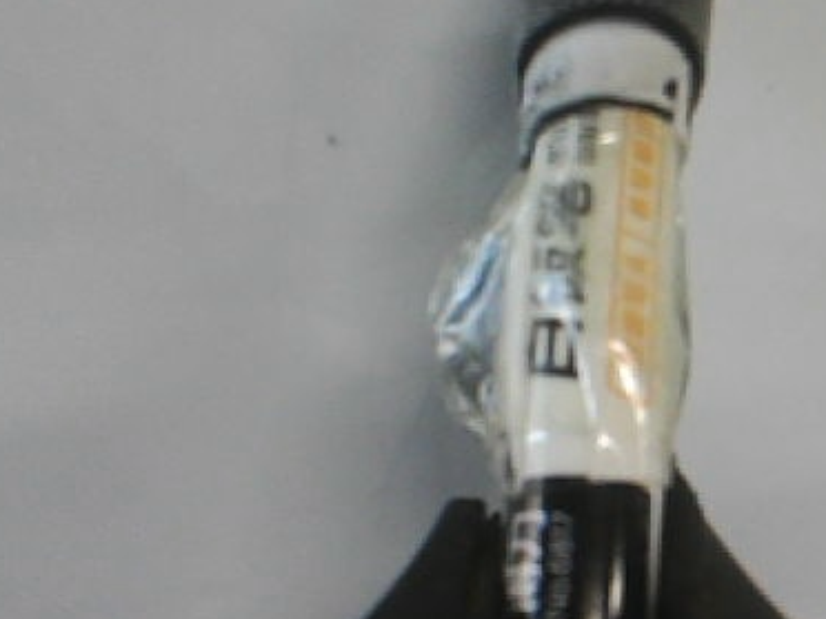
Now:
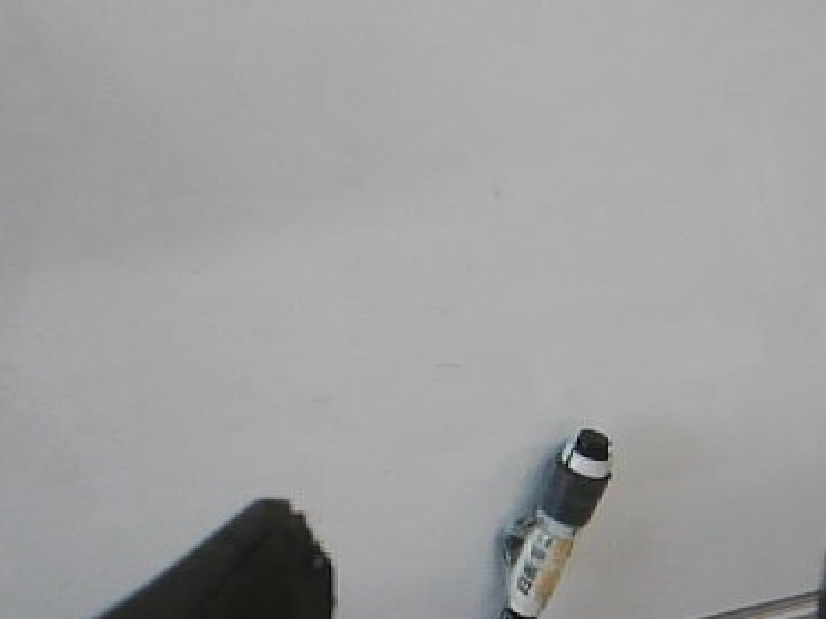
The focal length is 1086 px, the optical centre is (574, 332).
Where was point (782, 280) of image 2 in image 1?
out of view
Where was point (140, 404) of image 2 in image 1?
out of view
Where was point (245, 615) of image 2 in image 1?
on the gripper
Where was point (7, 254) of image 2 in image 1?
out of view
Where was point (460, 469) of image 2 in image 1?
out of view
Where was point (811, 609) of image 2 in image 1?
out of view
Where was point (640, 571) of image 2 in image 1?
out of view
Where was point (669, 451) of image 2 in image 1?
out of view
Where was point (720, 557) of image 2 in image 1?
out of view
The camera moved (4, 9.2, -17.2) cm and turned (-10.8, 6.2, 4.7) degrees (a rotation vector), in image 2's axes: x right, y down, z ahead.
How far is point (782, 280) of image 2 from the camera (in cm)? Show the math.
Match in image 1: out of view, so can't triangulate
Depth ~ 41.1 cm
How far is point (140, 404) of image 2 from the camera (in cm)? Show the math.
Match in image 1: out of view, so can't triangulate
Depth ~ 38.5 cm
